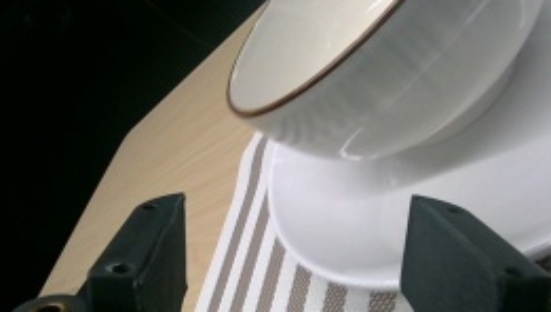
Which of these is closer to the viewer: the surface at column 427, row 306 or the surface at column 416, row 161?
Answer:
surface at column 427, row 306
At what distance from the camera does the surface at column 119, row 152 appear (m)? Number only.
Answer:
0.79
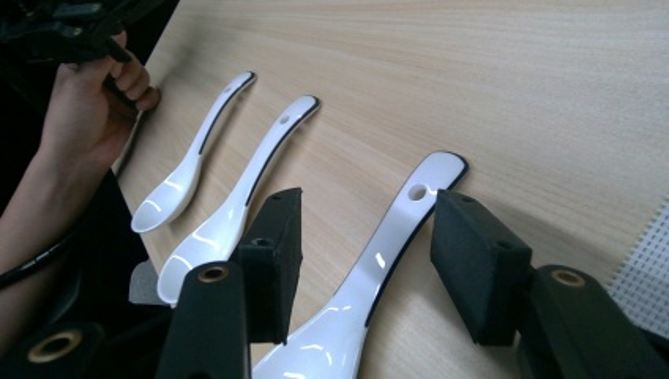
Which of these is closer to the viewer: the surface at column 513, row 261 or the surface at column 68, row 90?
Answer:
surface at column 513, row 261
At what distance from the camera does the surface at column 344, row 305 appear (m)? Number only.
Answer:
0.12
